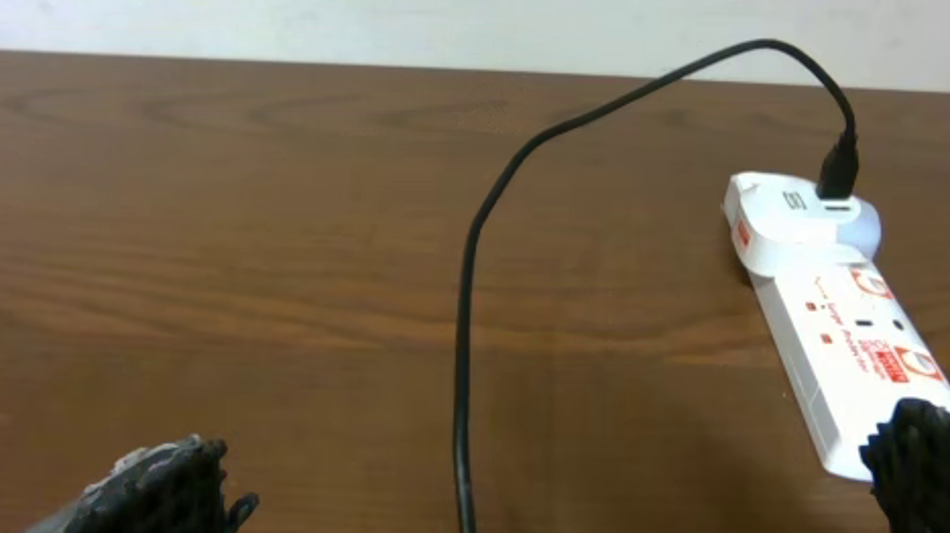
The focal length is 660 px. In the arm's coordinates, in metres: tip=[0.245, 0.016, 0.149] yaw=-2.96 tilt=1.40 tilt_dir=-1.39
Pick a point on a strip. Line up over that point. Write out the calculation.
Strip: at (855, 348)
Where the gripper would land: below the image
Error right in the image ≈ 0.146 m
Error up in the image ≈ 0.152 m
Image right, in the arm's axes = (cos(yaw), sin(yaw)) = (cos(-2.96), sin(-2.96)) = (-0.984, -0.181)
Image up, in the arm's axes = (-sin(yaw), cos(yaw)) = (0.181, -0.984)
Move = error right × image right + error up × image up = 0.146 × (-0.984, -0.181) + 0.152 × (0.181, -0.984) = (-0.116, -0.176) m
Goal = tip + move = (0.245, 0.016) + (-0.116, -0.176) = (0.129, -0.160) m
Distance to move = √((-0.116)² + (-0.176)²) = 0.211 m
Lined up before moving (within 0.02 m)? 0.211 ≥ 0.02, so no
